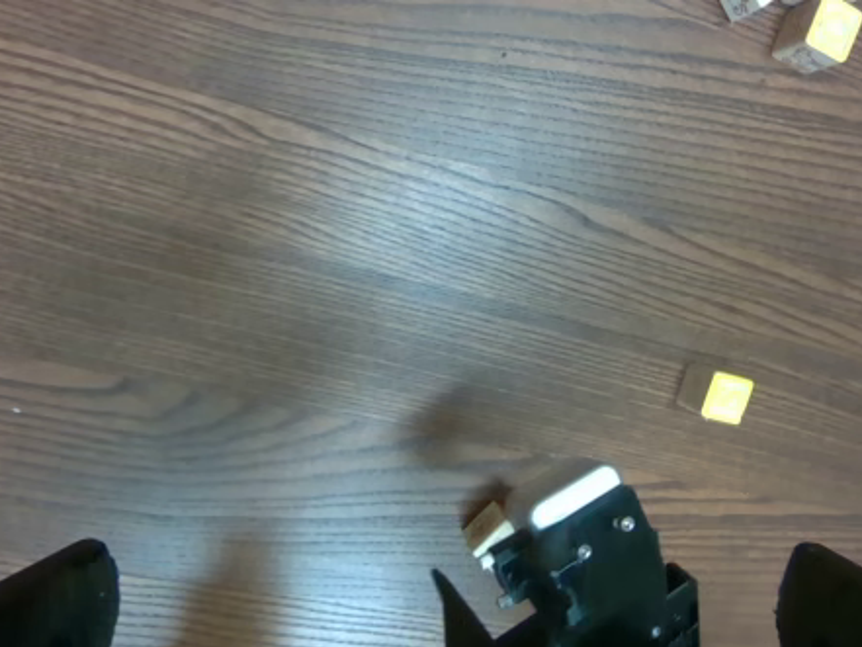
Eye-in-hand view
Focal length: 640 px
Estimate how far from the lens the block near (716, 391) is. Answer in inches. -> ~15.6 in
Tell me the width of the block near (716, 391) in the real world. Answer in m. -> ~0.041 m
